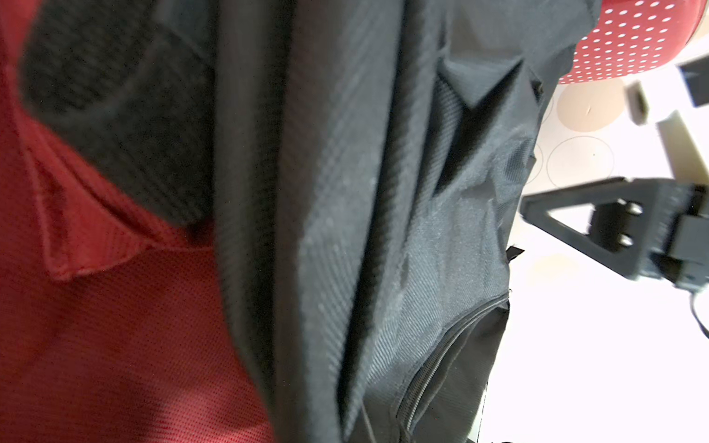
camera range gap the point at column 546, row 148 over the point at column 441, row 259 ... 54.5 cm
the point at column 565, row 240 depth from viewpoint ... 26.3 cm
excess range of the point at column 662, row 390 relative to the point at column 564, row 203 ... 34.6 cm
the point at column 559, row 276 distance from lens ... 69.3 cm
the point at column 647, row 189 camera distance ... 23.7 cm
straight-line distance the point at column 565, row 240 to the point at column 647, row 189 ... 5.7 cm
